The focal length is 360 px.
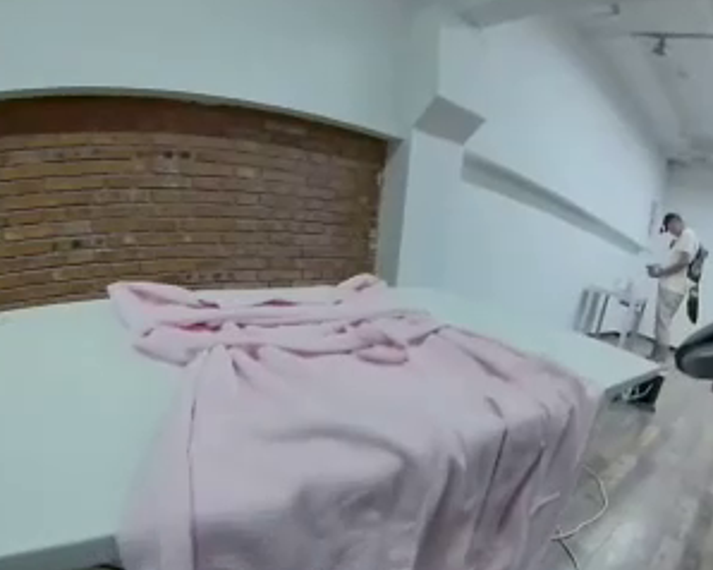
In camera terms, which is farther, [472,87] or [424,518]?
[472,87]

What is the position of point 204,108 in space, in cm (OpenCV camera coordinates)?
(-61.5, -78.5, 149.3)

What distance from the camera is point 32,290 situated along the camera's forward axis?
1133 mm

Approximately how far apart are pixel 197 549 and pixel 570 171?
12.832 ft

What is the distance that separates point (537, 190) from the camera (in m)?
3.083

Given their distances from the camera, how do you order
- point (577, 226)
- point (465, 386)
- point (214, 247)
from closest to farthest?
point (465, 386)
point (214, 247)
point (577, 226)

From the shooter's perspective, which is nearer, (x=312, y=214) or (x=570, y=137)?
(x=312, y=214)

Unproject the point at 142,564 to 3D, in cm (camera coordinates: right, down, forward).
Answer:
(-9.5, 11.8, 10.9)

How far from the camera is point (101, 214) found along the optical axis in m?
1.290

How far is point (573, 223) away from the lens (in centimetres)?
366.7

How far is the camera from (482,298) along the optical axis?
2918mm

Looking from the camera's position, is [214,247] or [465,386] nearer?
[465,386]

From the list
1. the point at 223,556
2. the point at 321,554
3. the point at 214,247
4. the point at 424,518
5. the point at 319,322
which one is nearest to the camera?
the point at 223,556

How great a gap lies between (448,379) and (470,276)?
256.1 cm

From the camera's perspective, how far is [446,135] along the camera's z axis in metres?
2.074

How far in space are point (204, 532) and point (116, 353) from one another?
26.8cm

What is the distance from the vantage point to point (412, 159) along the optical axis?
77.87 inches

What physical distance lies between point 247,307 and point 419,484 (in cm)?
39.1

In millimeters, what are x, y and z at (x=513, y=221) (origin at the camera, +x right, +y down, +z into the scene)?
(1264, -552, 2985)

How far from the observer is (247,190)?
166.7 centimetres

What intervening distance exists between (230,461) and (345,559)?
9.1 centimetres

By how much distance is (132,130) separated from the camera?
132.7 cm

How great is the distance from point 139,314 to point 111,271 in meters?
1.126
